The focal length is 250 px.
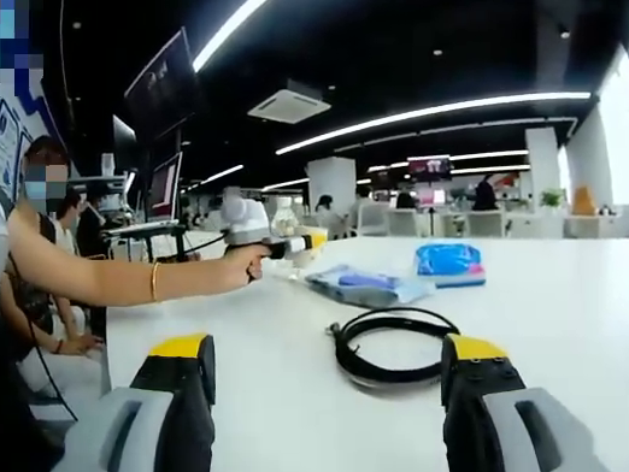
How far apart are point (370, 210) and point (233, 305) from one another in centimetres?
288.4

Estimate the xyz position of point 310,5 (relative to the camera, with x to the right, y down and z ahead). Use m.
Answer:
(-0.066, -2.127, 1.653)

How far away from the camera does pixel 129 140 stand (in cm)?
128.4

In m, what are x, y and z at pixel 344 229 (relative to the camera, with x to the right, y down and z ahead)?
(0.448, -0.100, 3.872)

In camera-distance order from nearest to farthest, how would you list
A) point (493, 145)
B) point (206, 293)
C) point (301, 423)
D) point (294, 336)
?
1. point (301, 423)
2. point (294, 336)
3. point (206, 293)
4. point (493, 145)

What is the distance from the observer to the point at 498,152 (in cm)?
430.9

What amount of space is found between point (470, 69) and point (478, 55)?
0.352m

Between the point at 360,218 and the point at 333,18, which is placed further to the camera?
the point at 360,218

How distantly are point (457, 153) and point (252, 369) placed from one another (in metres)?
5.860

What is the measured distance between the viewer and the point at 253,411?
15.5 cm

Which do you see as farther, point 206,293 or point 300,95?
point 300,95

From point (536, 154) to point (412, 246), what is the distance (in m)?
5.521

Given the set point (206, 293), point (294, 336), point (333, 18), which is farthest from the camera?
point (333, 18)

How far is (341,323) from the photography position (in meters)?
0.314

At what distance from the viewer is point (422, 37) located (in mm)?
2001

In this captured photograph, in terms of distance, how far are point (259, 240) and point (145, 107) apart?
3.220ft

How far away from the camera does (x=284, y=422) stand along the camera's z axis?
145 mm

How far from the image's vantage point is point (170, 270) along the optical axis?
33.4cm

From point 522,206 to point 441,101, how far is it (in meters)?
2.798

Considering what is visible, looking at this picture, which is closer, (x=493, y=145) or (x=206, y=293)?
(x=206, y=293)

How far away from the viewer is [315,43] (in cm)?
230.2

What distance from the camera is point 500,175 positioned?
4376 mm

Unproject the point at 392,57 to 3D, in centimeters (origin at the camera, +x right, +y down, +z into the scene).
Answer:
(94.2, -219.7, 249.1)
